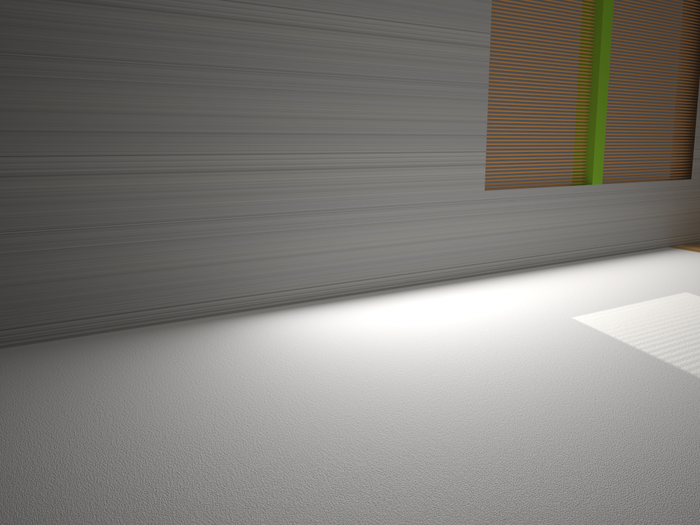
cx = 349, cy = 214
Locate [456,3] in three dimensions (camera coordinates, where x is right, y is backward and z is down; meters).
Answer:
(0.76, -4.28, -1.49)

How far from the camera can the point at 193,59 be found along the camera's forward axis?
11.1ft

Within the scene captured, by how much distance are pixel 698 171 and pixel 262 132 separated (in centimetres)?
475

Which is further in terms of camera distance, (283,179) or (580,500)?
(283,179)

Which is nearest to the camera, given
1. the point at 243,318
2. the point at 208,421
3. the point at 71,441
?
the point at 71,441

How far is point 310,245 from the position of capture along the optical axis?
3.90 metres

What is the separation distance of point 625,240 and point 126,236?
14.6ft

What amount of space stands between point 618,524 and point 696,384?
1.25m

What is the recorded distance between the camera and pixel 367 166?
4052 millimetres

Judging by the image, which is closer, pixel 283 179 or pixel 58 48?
pixel 58 48

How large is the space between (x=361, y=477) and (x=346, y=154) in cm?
237

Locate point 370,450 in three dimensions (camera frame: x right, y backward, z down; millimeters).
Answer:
(70, -2094, 820)

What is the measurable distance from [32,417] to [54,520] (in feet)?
2.39

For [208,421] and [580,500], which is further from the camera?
[208,421]

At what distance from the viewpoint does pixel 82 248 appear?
3.19 metres

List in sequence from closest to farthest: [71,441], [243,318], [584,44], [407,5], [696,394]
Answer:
[71,441]
[696,394]
[243,318]
[407,5]
[584,44]

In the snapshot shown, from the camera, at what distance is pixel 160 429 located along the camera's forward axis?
2.23 meters

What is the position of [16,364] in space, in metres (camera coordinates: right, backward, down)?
(-1.57, -2.85, 0.71)

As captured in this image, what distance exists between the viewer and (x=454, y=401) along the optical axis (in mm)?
2487

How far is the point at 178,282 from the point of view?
11.4 ft

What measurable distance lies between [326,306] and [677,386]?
199 cm

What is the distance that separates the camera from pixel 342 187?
156 inches

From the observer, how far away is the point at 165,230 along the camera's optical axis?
3.40 meters
